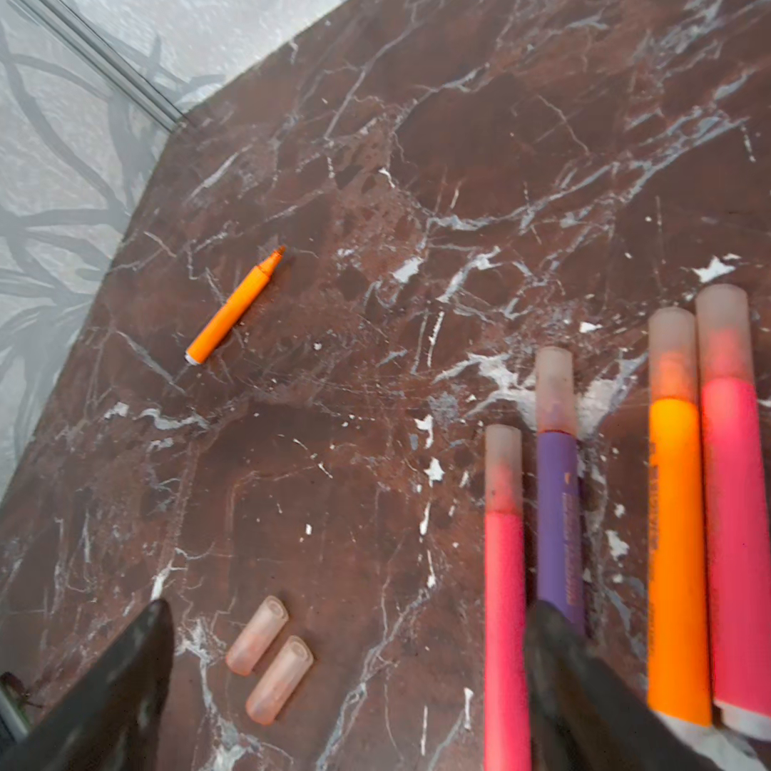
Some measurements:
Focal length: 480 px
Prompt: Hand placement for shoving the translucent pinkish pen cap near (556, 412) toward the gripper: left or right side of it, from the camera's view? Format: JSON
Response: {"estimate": "right"}

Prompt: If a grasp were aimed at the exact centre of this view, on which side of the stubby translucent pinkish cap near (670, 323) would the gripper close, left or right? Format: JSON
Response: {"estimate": "left"}

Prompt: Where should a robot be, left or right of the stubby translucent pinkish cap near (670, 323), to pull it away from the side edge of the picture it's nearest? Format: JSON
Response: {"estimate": "left"}

